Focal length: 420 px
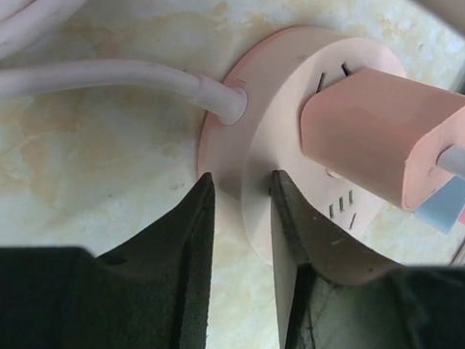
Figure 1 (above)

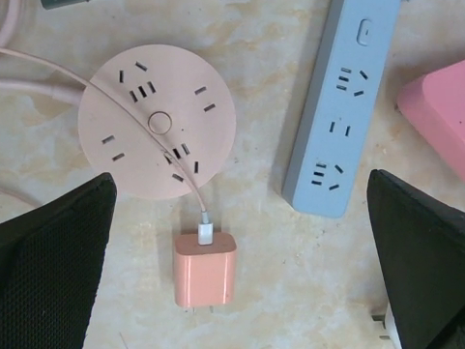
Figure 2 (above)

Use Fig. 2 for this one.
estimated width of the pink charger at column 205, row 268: 1.6 in
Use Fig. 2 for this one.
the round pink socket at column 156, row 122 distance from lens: 10.5 in
